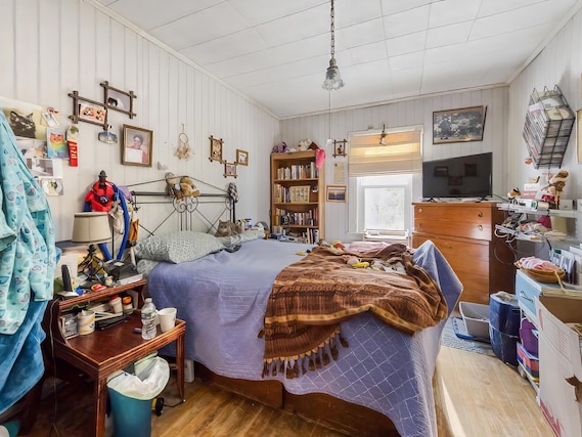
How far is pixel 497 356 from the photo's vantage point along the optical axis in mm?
2275

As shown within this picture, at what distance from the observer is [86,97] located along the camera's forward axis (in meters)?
1.87

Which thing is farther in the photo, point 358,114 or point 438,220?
point 358,114

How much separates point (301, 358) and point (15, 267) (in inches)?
53.0

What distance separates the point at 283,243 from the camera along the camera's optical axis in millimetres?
2954

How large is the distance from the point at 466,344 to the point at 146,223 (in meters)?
3.06

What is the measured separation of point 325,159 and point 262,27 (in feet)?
7.49

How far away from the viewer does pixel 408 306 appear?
1284 millimetres

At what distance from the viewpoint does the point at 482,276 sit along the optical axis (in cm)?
296

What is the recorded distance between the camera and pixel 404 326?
1254 mm

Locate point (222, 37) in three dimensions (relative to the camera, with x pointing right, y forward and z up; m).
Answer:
(-0.61, 2.35, 1.59)

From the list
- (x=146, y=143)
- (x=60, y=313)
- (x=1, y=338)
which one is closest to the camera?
(x=1, y=338)

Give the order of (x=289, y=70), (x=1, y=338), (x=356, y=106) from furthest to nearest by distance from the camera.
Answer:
1. (x=356, y=106)
2. (x=289, y=70)
3. (x=1, y=338)

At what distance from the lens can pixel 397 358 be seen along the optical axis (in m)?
1.26

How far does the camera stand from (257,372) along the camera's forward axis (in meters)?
1.56

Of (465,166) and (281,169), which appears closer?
(465,166)

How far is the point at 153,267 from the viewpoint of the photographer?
1.93m

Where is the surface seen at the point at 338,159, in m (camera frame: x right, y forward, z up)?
(0.72, 4.22, 0.92)

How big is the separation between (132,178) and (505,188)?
4127 millimetres

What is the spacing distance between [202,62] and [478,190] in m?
3.43

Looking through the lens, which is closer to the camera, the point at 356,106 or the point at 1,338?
the point at 1,338

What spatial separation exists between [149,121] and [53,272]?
1609 millimetres

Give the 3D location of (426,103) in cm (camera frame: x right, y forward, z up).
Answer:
(180, 372, 154)
